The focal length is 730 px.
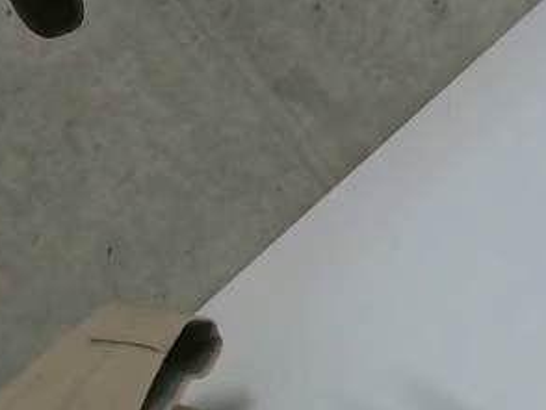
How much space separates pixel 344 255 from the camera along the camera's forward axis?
22.85 inches

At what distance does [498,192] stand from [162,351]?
244 millimetres

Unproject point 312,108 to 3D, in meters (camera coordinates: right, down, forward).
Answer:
(0.041, -0.098, 0.736)

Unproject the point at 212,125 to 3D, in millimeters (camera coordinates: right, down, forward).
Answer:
(-57, -77, 709)

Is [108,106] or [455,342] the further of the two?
[108,106]

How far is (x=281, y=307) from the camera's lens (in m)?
0.579

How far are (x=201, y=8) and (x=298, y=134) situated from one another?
154 millimetres

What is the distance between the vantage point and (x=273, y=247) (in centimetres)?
72.1

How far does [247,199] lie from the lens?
726mm

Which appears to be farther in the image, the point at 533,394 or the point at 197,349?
the point at 197,349

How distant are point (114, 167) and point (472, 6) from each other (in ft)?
1.370

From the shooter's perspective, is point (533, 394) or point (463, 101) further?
point (463, 101)

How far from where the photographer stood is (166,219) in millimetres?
705

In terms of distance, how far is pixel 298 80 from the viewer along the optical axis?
0.729 meters

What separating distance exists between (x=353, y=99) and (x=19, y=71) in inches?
12.58

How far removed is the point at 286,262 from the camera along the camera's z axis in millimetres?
659

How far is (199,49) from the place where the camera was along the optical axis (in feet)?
2.291

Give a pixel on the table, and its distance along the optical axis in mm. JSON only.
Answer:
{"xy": [478, 345], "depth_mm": 367}
